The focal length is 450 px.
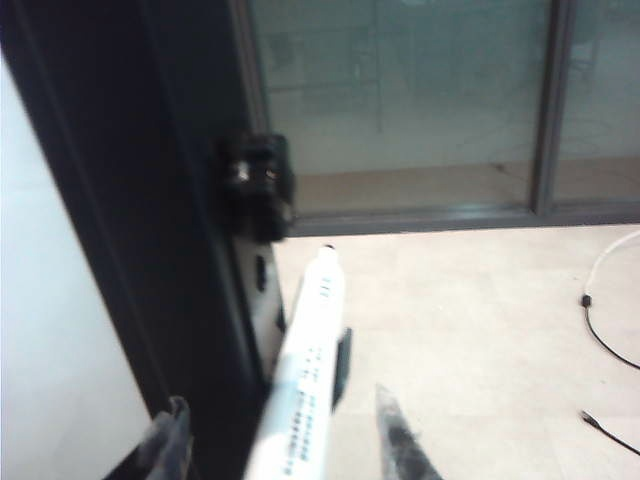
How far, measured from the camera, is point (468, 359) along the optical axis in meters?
1.26

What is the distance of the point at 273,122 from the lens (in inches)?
70.77

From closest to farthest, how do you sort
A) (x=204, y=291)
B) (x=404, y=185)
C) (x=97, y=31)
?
(x=97, y=31) < (x=204, y=291) < (x=404, y=185)

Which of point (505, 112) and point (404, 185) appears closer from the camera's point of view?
point (505, 112)

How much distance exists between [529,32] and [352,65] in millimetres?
612

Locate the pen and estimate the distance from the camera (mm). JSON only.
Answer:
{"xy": [311, 349], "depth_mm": 110}

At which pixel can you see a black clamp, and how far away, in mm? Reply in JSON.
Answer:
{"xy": [257, 184], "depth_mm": 81}

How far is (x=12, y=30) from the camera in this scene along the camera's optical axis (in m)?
0.07

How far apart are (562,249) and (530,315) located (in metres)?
0.46

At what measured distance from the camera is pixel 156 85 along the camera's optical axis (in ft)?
0.21

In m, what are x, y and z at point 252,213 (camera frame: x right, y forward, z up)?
(-0.014, 0.084, 0.005)

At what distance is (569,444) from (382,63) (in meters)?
1.31

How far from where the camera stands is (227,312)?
0.282ft

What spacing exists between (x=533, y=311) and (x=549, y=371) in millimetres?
261

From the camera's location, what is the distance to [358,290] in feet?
5.27

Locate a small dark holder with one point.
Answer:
(340, 366)

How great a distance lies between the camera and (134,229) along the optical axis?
0.08 metres

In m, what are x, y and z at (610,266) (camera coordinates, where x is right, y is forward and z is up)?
(0.997, 1.600, -0.098)

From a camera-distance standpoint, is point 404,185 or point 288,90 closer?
point 288,90

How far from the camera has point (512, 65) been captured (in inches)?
63.84
